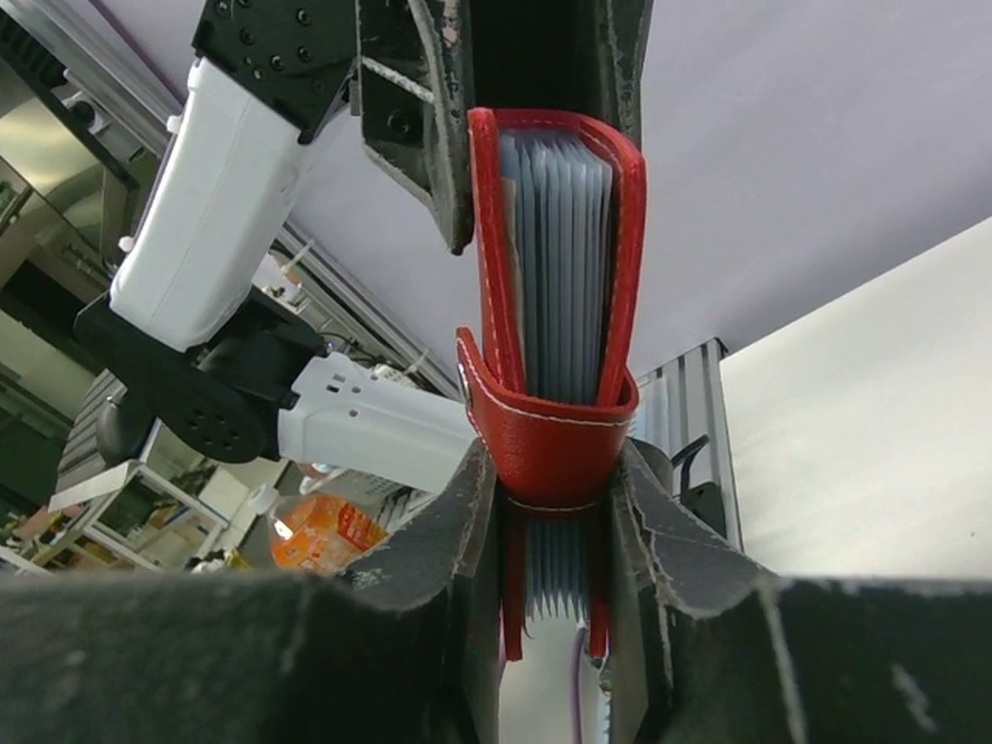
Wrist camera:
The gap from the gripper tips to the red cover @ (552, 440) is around 1.5 inches.
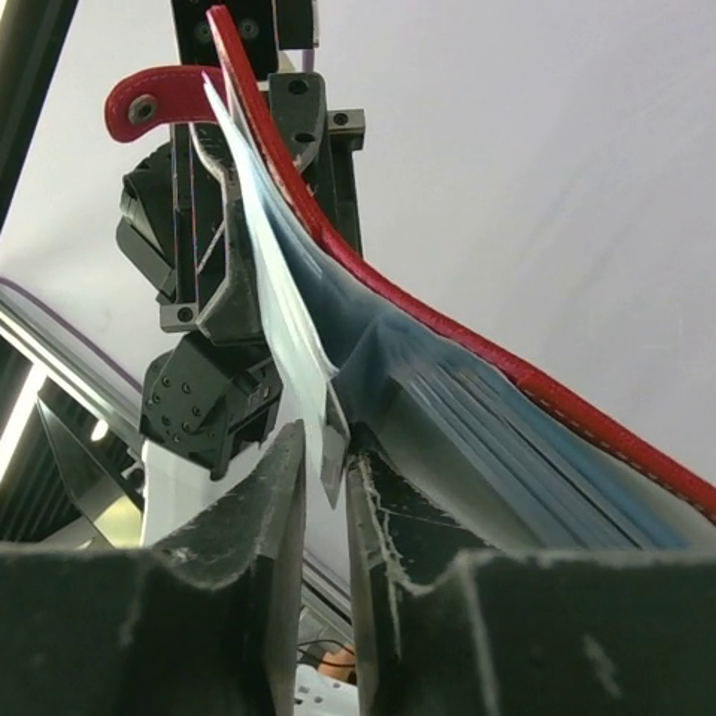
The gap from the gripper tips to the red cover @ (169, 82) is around 4.6 inches.
